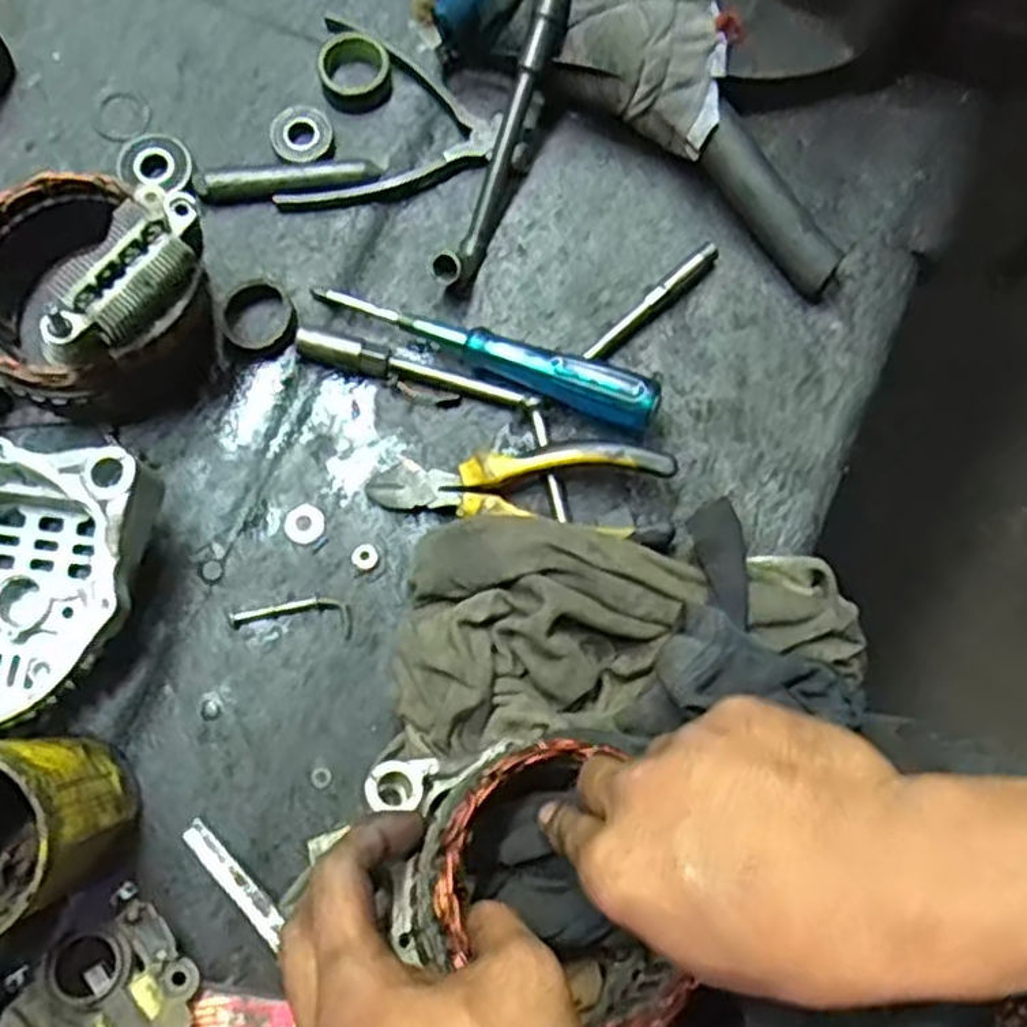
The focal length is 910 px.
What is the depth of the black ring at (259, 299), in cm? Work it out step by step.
Edge pixels: (259, 279), (259, 359)
Physical span parallel to the image plane ≈ 4.3 cm
Apparent span = 359 − 279 = 80 px
Depth = focal length × physical span / apparent span = 910 × 4.3 / 80 = 48.9 cm
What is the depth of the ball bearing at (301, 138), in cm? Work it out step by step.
Edge pixels: (269, 136), (335, 136)
Physical span parallel to the image plane ≈ 3.7 cm
Apparent span = 335 − 269 = 66 px
Depth = focal length × physical span / apparent span = 910 × 3.7 / 66 = 51.0 cm
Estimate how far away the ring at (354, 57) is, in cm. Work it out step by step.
Edge pixels: (353, 31), (353, 113)
Physical span parallel to the image plane ≈ 4.7 cm
Apparent span = 113 − 31 = 82 px
Depth = focal length × physical span / apparent span = 910 × 4.7 / 82 = 52.2 cm
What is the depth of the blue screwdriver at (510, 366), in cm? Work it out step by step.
Edge pixels: (314, 296), (657, 412)
Physical span parallel to the image plane ≈ 19.1 cm
Apparent span = √((657 − 314)² + (412 − 296)²) = 362 px
Depth = focal length × physical span / apparent span = 910 × 19.1 / 362 = 48.0 cm
